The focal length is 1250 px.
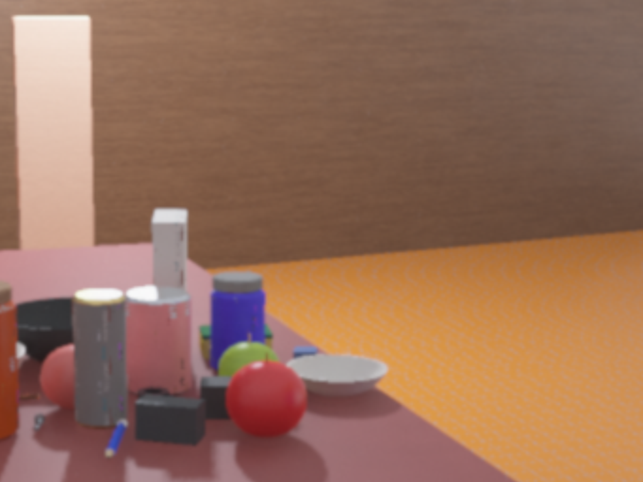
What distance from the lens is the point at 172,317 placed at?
4.384ft

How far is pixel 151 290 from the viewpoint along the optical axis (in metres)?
1.37

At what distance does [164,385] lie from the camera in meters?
1.34

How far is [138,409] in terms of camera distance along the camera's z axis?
47.25 inches

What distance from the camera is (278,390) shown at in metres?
1.19

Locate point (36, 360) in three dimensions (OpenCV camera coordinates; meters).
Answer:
(-0.337, 0.142, 1.460)

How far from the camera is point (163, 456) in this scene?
3.815 ft

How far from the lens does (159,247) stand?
1428 mm

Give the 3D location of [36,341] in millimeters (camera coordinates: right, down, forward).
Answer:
(-327, 116, 1417)

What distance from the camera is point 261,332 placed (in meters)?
1.45

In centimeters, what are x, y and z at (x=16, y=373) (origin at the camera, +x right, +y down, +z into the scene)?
(-29.8, 13.0, 120.0)

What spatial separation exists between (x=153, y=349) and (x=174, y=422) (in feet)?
0.52

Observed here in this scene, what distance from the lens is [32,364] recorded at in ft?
4.84
